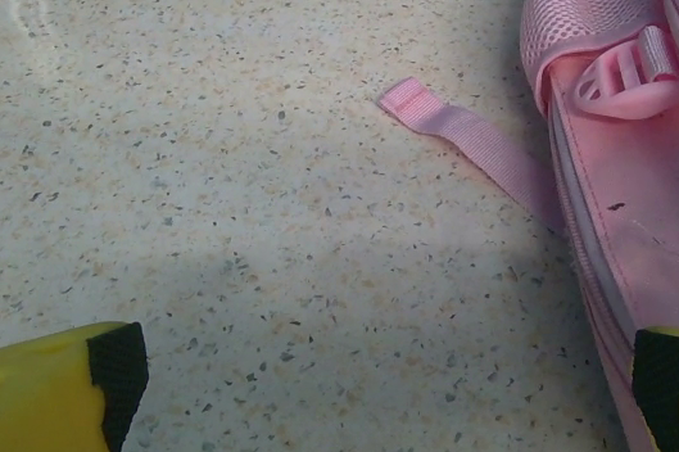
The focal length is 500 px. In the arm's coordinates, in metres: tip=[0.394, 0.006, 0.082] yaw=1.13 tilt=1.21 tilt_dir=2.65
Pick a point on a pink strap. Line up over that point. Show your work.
Pink strap: pixel (510, 166)
Spot straight below the gripper: (356, 446)
Offset right in the image ≈ 0.063 m
Offset up in the image ≈ 0.113 m
Image right, in the arm's axes = (cos(yaw), sin(yaw)) = (cos(1.13), sin(1.13)) = (0.427, 0.904)
Image up, in the arm's axes = (-sin(yaw), cos(yaw)) = (-0.904, 0.427)
Move = offset right × image right + offset up × image up = 0.063 × (0.427, 0.904) + 0.113 × (-0.904, 0.427) = (-0.075, 0.105) m
New position = tip + move = (0.394, 0.006) + (-0.075, 0.105) = (0.319, 0.111) m
Distance to move = √((-0.075)² + 0.105²) = 0.129 m
Lined up before the move (within 0.02 m)? 0.129 ≥ 0.02, so no
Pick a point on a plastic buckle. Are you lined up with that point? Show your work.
Plastic buckle: pixel (636, 82)
Spot straight below the gripper: (356, 446)
Offset right in the image ≈ 0.092 m
Offset up in the image ≈ 0.107 m
Image right, in the arm's axes = (cos(yaw), sin(yaw)) = (cos(1.13), sin(1.13)) = (0.427, 0.904)
Image up, in the arm's axes = (-sin(yaw), cos(yaw)) = (-0.904, 0.427)
Move = offset right × image right + offset up × image up = 0.092 × (0.427, 0.904) + 0.107 × (-0.904, 0.427) = (-0.057, 0.129) m
New position = tip + move = (0.394, 0.006) + (-0.057, 0.129) = (0.337, 0.135) m
Distance to move = √((-0.057)² + 0.129²) = 0.141 m
Lined up (within 0.02 m)? 0.141 ≥ 0.02, so no
